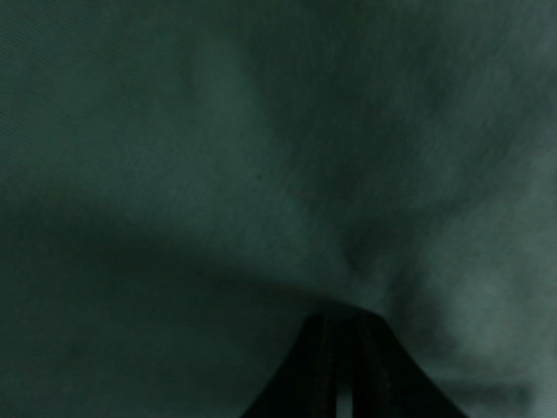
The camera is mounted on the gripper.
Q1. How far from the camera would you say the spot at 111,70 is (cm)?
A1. Its depth is about 12.2 cm.

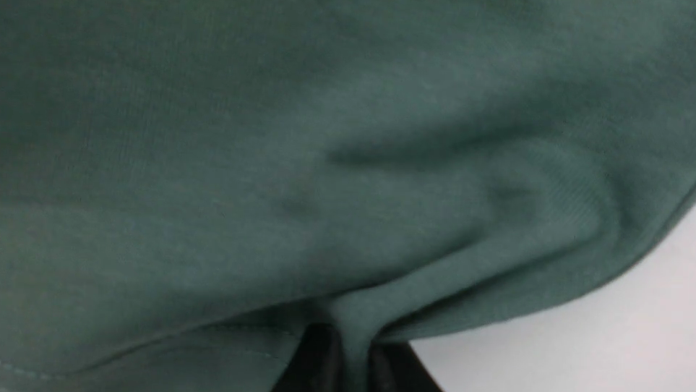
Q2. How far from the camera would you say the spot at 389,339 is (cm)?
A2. Its depth is about 10.7 cm.

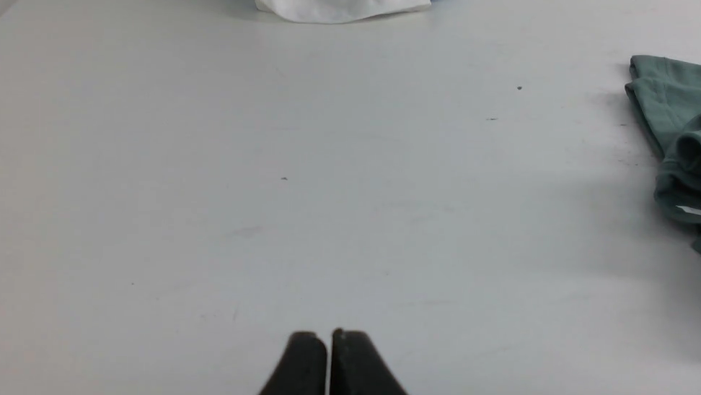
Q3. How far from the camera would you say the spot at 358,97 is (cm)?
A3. Its depth is about 44.3 cm.

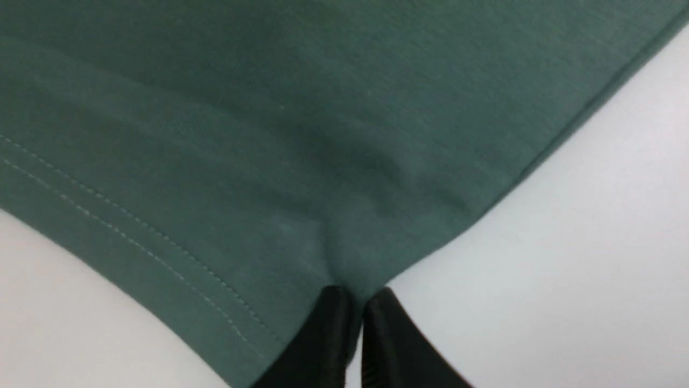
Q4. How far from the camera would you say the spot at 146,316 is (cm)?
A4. Its depth is about 16.8 cm.

